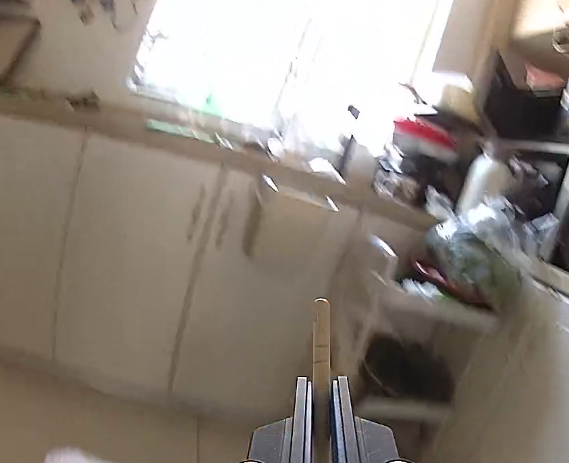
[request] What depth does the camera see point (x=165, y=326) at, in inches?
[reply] The range from the camera to point (x=165, y=326) is 42.6 inches.
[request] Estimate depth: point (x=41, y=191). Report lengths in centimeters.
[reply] Point (x=41, y=191) has a depth from the camera of 95.7 centimeters.
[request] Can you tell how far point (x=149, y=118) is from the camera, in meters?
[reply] Point (x=149, y=118) appears at a camera distance of 1.492 meters.
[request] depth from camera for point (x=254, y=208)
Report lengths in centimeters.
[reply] The camera sees point (x=254, y=208) at a depth of 100.8 centimeters.
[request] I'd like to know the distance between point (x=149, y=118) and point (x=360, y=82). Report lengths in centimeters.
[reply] Point (x=149, y=118) and point (x=360, y=82) sit about 85.4 centimeters from each other.
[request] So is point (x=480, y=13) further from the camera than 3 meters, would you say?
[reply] no
